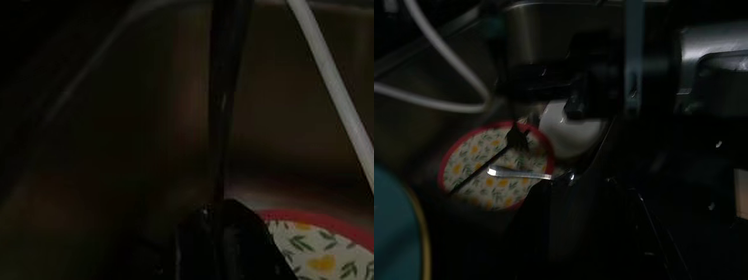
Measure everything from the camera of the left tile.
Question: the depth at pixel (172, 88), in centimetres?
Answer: 35.0 cm

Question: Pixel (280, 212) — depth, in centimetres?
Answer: 40.3 cm

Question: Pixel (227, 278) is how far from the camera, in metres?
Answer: 0.082 m

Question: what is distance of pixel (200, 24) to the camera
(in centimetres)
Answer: 34.5 cm

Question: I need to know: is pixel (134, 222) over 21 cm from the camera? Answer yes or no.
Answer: yes

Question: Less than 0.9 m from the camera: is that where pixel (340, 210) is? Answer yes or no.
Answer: yes

